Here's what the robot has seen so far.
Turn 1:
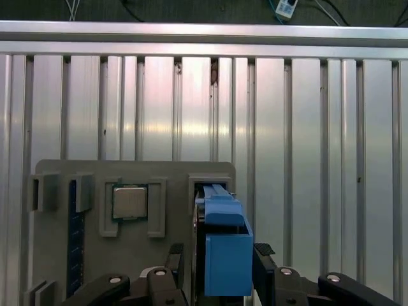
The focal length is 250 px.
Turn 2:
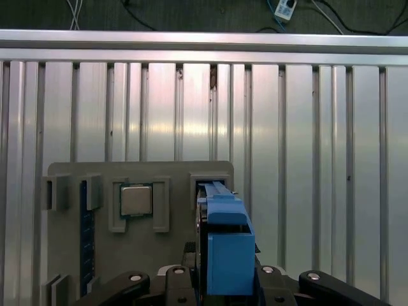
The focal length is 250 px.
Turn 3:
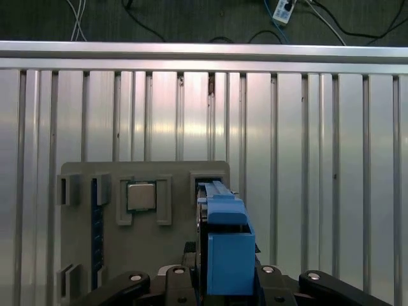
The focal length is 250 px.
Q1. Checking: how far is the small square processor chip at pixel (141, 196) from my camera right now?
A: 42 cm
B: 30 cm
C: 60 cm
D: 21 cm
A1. B

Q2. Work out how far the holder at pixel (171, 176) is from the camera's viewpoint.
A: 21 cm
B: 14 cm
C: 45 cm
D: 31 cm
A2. D

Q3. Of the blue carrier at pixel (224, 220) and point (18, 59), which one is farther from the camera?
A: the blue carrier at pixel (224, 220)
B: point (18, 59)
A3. B

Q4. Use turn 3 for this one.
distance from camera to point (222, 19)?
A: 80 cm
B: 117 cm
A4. B

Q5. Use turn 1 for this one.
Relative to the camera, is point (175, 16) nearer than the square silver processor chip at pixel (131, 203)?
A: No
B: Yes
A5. A

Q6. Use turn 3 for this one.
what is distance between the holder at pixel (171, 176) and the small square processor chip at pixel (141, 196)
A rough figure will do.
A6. 4 cm.

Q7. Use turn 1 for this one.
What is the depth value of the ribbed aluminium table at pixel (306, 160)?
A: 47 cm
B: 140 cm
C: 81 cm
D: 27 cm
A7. D

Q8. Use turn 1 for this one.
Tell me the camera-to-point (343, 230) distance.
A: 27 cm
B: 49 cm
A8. A

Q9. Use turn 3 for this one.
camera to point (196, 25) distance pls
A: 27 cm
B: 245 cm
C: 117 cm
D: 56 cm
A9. C

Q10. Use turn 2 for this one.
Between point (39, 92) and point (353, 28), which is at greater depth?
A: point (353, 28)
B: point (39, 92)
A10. A

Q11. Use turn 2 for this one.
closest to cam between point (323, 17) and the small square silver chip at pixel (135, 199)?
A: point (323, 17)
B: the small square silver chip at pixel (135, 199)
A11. B

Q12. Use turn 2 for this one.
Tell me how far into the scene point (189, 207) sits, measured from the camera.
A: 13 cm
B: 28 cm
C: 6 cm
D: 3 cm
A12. B

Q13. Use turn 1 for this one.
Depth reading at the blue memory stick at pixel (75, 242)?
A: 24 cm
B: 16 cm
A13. A

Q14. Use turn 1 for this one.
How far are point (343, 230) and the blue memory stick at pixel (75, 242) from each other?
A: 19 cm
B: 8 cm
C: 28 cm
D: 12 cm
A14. C

